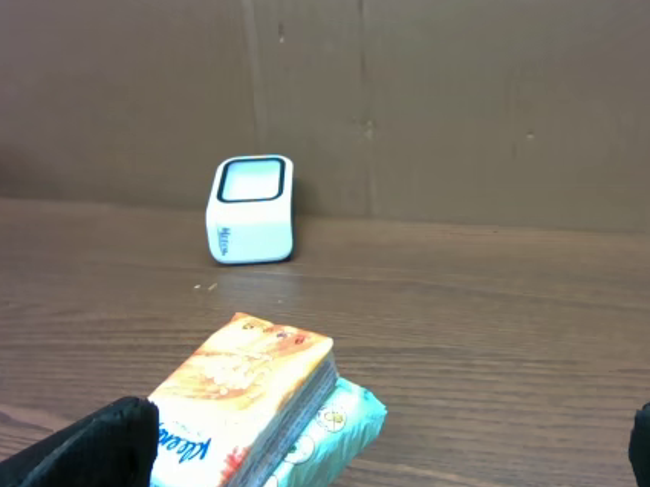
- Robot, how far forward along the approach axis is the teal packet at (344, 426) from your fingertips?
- 7.7 cm
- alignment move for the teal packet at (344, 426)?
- 2.1 cm left; 7.6 cm down
